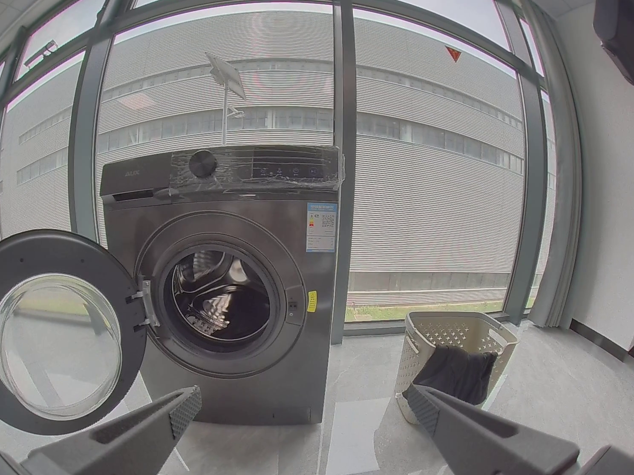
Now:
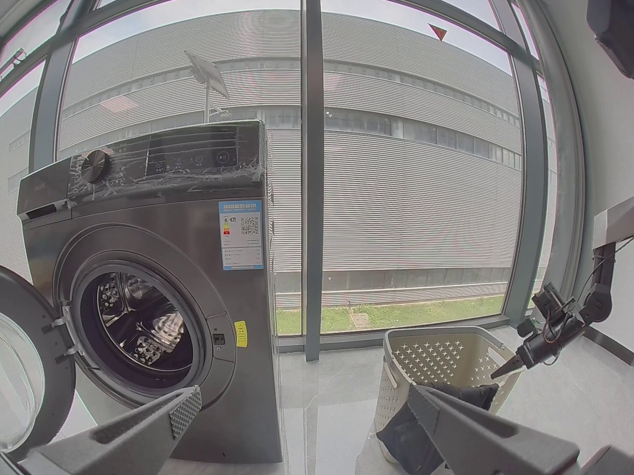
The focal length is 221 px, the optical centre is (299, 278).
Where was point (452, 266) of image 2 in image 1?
[458, 265]
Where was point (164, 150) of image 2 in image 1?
[267, 159]
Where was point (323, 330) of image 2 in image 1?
[344, 318]
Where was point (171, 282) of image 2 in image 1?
[260, 260]
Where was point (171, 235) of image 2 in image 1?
[267, 224]
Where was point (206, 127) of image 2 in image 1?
[300, 146]
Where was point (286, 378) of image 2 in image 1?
hidden
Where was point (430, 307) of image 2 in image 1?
[438, 302]
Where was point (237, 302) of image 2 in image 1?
[312, 277]
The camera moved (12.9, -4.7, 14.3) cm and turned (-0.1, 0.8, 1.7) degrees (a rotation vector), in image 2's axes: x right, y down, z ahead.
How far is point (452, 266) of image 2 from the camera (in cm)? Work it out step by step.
Match in image 1: (458, 265)
Lens distortion: too large to triangulate
Depth by eye ≈ 113.0 cm
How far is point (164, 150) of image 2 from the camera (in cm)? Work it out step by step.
Match in image 1: (267, 159)
Lens distortion: too large to triangulate
Depth by eye ≈ 28.5 cm
